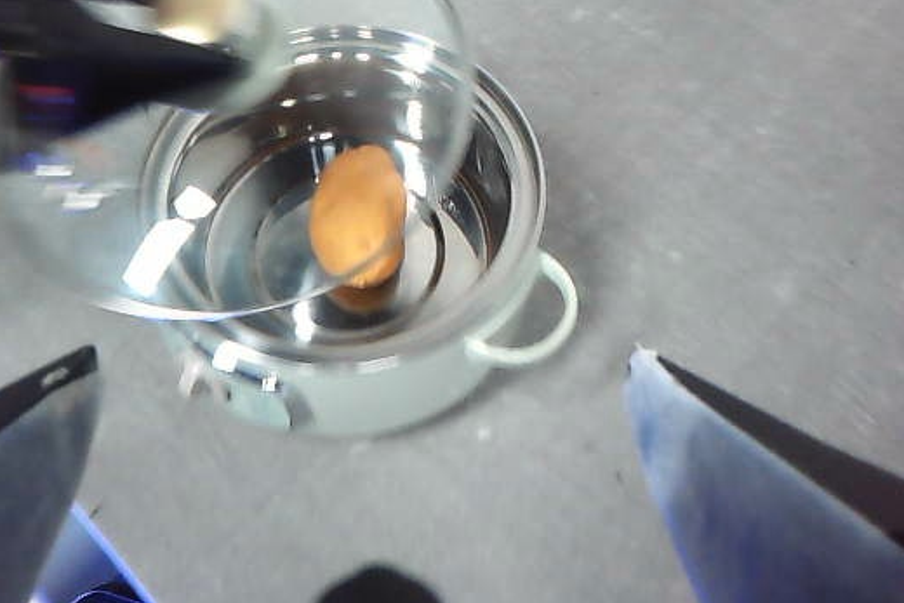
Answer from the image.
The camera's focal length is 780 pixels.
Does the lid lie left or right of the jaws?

Hmm, left.

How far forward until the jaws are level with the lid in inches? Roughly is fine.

Close to 13 inches.

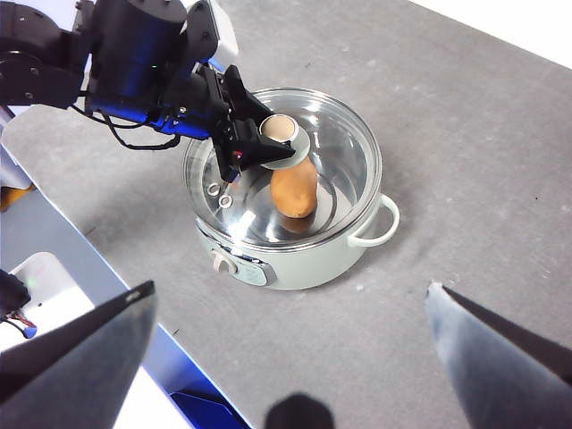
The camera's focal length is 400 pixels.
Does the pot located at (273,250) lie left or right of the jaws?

Hmm, left.

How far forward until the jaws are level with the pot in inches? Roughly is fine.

Close to 11 inches.

